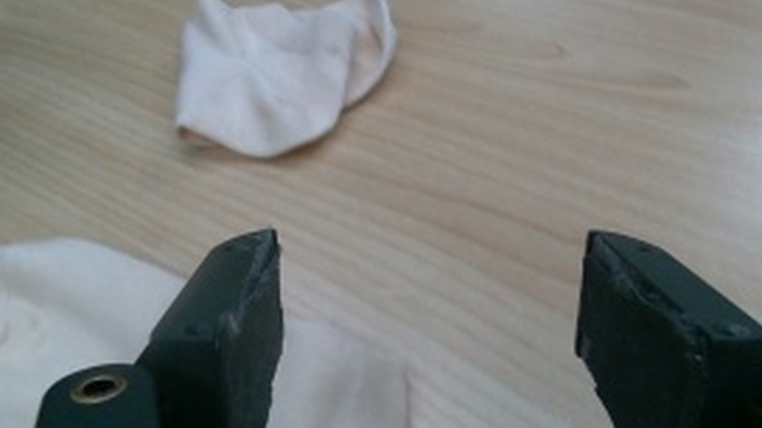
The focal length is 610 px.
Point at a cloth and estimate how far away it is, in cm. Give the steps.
Position in the image: (281, 65)
Endpoints: (181, 78), (386, 71)
Size in pixels = √((386 - 181)² + (78 - 71)²) = 205 px
Actual size ≈ 8.4 cm
Distance = focal length × actual size / size in pixels = 610 × 8.4 / 205 = 25.0 cm
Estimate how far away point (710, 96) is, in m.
0.235
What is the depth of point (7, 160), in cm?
25.4
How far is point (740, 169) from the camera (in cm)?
21.0
